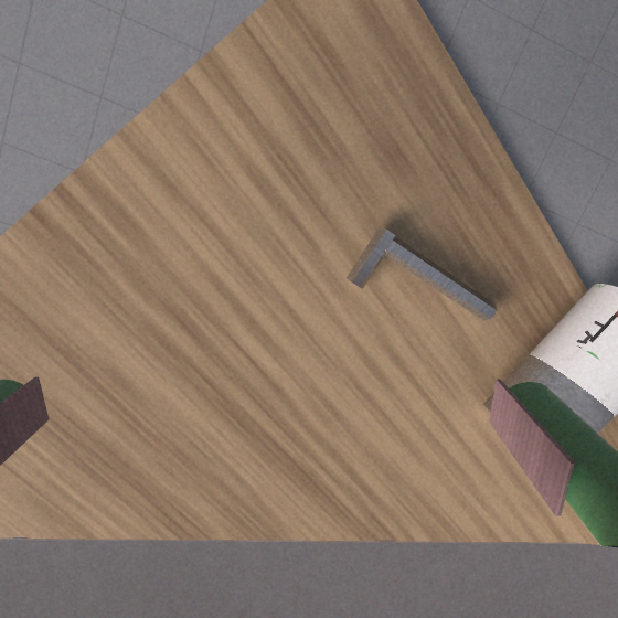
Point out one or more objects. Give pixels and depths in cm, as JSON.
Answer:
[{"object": "battery", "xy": [579, 359], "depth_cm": 13.4}, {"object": "hex key", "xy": [418, 268], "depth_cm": 14.2}]

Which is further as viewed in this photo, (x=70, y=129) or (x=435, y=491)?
(x=435, y=491)

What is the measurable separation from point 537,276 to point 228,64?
0.133 m

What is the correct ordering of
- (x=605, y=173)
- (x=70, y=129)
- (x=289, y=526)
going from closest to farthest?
(x=70, y=129) → (x=605, y=173) → (x=289, y=526)

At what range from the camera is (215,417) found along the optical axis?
0.155m

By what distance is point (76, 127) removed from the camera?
128 millimetres

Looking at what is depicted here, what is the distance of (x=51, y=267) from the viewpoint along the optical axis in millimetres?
136

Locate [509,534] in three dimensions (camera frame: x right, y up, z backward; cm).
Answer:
(9.2, -10.4, -18.4)

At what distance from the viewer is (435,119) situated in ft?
0.447

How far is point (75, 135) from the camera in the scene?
0.422 ft

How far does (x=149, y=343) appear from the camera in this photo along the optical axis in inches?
5.73

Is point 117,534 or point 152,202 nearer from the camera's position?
point 152,202

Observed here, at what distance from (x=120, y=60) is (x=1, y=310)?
3.63 inches

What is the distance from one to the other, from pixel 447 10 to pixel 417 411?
14.3 cm

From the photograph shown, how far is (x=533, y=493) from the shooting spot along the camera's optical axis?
17.9 centimetres

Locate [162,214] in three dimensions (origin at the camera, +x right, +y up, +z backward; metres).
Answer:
(-0.049, 0.032, -0.135)

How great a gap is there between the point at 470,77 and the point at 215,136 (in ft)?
0.290

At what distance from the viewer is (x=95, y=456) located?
154mm
